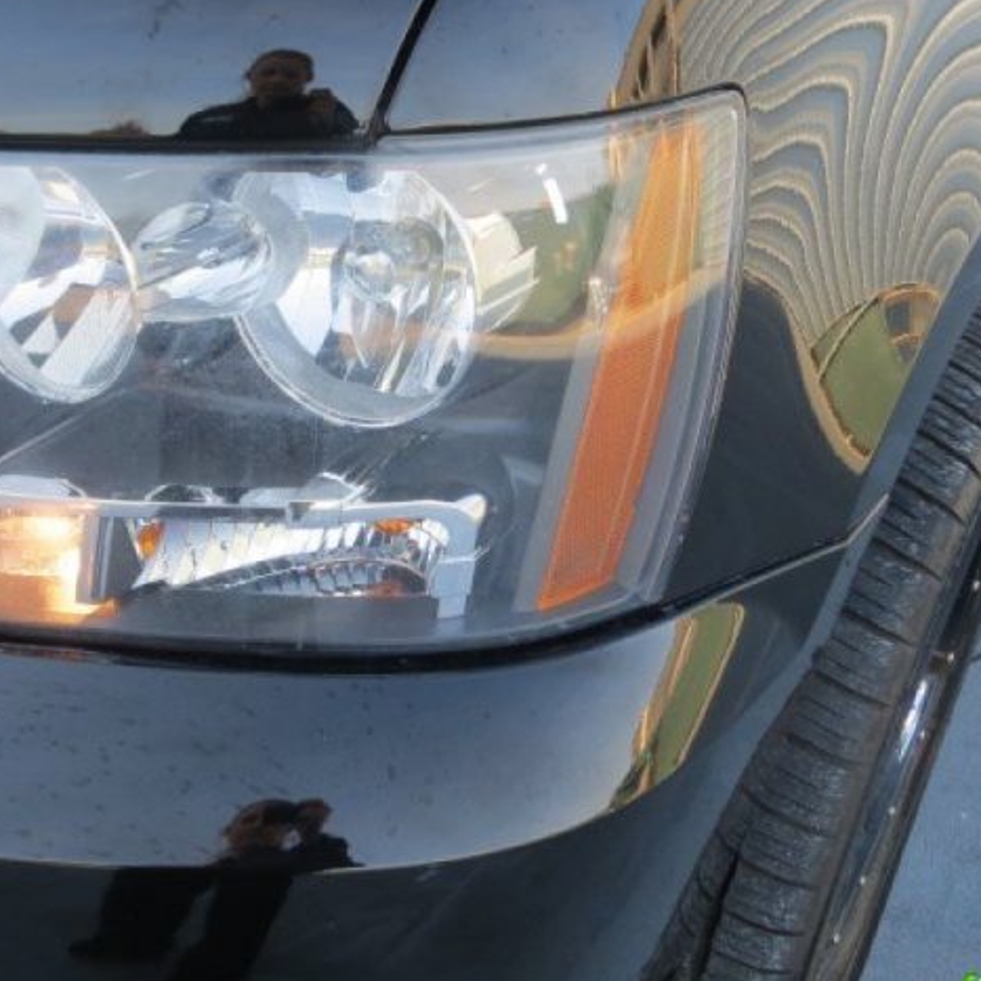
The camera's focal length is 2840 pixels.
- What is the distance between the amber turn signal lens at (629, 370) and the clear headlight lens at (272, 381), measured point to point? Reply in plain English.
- Straight-line distance, the amber turn signal lens at (629, 370) to the clear headlight lens at (272, 381): 18 cm.
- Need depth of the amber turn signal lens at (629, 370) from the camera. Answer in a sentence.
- Looking through the camera, the amber turn signal lens at (629, 370) is about 139 cm away.
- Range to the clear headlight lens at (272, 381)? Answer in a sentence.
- Along the camera's viewing axis, the clear headlight lens at (272, 381) is 138 cm out.
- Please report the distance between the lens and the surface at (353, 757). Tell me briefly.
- The depth of the surface at (353, 757) is 135 cm.
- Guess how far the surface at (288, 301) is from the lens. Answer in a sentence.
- Seen from the camera, the surface at (288, 301) lies at a depth of 138 cm.
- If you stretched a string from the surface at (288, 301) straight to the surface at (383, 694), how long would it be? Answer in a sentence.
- Taking depth into account, the surface at (288, 301) and the surface at (383, 694) are 20 cm apart.
